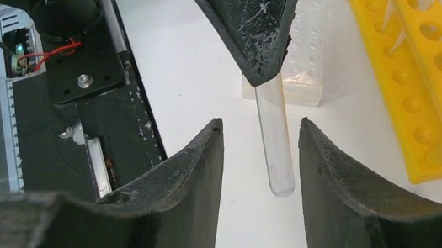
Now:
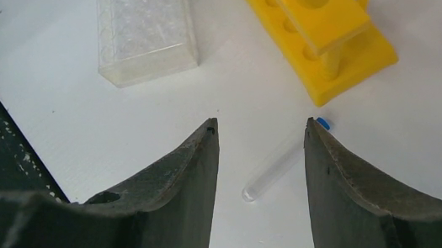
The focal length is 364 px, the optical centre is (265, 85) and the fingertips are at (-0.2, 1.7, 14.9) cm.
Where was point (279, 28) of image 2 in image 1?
[399, 104]
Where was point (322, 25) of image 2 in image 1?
out of view
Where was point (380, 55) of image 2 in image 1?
out of view
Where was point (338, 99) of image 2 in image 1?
[431, 183]
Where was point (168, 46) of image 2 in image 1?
[302, 82]
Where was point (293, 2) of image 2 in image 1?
out of view
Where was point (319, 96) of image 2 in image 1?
[419, 176]
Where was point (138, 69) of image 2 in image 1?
[267, 89]
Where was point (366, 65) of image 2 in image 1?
out of view
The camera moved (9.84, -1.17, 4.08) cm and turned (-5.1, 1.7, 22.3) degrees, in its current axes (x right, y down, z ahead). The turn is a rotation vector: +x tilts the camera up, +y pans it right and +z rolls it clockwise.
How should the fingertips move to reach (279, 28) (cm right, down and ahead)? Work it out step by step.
Same point in image 1: (399, 104)
Lens distortion: small
Without the rotation = (399, 104) rotated by (5.1, -1.7, -22.3) degrees = (379, 22)
Parallax in x = 379 - 279 = 100 px
Pixels from centre = 379 - 265 = 114 px
Depth = (focal length * move right - pixels from centre * move ahead) / parallax = (364 * 9.84 - 114 * 4.08) / 100 = (3581.76 - 465.12) / 100 = 3116.64 / 100 = 31.2 cm
Right of the camera = (x - centre x) * depth / focal length = (279 - 265) * 31.2 / 364 = 1.2 cm
Down from the camera = (y - centre y) * depth / focal length = (28 - 85) * 31.2 / 364 = -4.9 cm
From the fingertips = (right, down, depth) - fingertips = (1.2, -4.9, 31.2) - (-0.2, 1.7, 14.9) = (1.4, -6.6, 16.3) cm
Between the fingers? no
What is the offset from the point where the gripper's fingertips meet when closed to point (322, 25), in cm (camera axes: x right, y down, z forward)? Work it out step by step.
Same point in image 1: out of view, so can't triangulate
Depth: about 21.9 cm
Right of the camera = (x - centre x) * depth / focal length = (322 - 265) * 21.9 / 364 = 3.4 cm
Down from the camera = (y - centre y) * depth / focal length = (25 - 85) * 21.9 / 364 = -3.6 cm
From the fingertips = (right, down, depth) - fingertips = (3.4, -3.6, 21.9) - (-0.2, 1.7, 14.9) = (3.6, -5.3, 7.0) cm
Between the fingers? no
